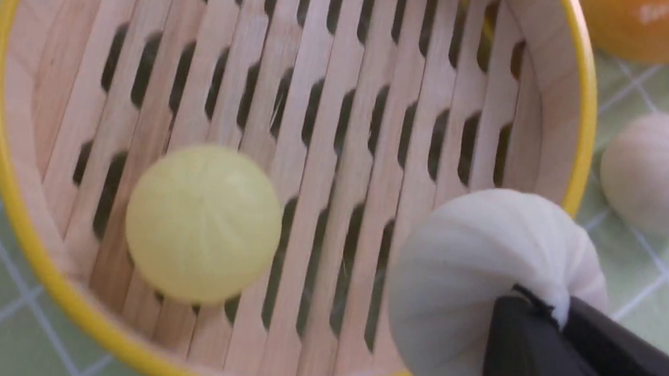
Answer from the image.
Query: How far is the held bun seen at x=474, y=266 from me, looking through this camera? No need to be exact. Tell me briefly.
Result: Somewhere near 0.11 metres.
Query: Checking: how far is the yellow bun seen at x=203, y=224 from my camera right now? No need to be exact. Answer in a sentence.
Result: I'd estimate 0.20 metres.
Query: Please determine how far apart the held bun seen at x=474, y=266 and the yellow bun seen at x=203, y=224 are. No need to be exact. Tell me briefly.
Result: Approximately 0.12 metres.
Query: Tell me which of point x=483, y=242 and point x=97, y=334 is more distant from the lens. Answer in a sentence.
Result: Point x=97, y=334 is further.
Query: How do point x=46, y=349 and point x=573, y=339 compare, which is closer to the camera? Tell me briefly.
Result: Point x=573, y=339.
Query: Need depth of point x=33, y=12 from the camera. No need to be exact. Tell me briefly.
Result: Roughly 0.22 metres.
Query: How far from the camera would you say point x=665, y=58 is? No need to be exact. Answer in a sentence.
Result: The camera is 0.28 metres from point x=665, y=58.
